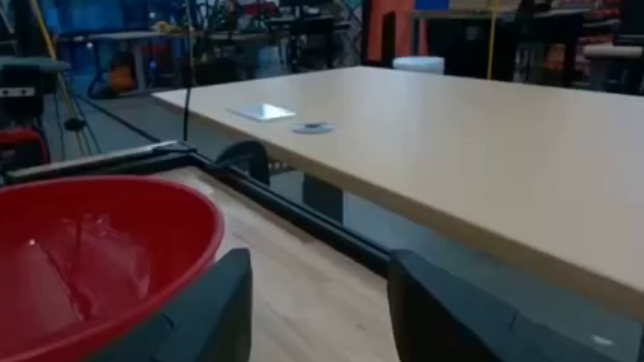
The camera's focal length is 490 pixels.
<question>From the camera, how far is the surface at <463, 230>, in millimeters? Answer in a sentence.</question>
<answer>The surface at <463, 230> has a depth from the camera of 496 mm.</answer>
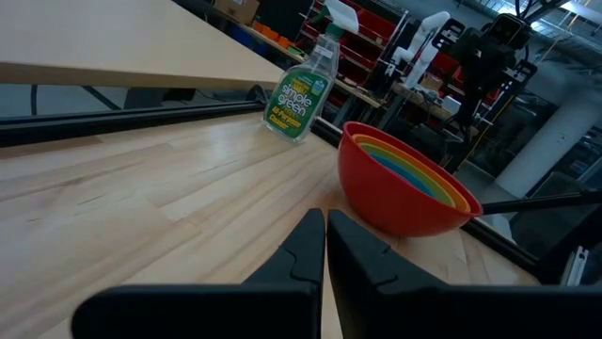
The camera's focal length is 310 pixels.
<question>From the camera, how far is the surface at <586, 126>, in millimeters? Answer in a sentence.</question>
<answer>The surface at <586, 126> has a depth from the camera of 4208 mm.</answer>
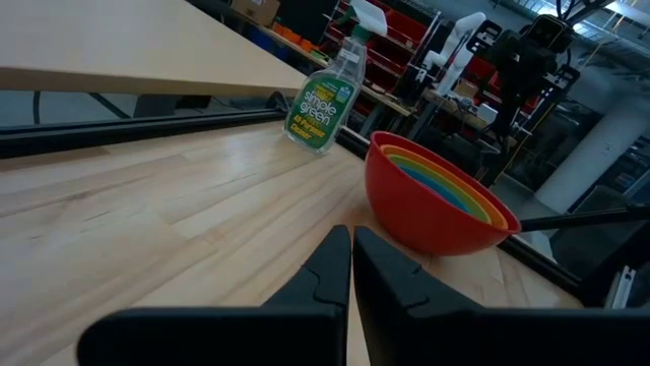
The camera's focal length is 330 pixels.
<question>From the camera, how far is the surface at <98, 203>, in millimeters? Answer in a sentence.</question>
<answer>The surface at <98, 203> has a depth from the camera of 296 mm.</answer>
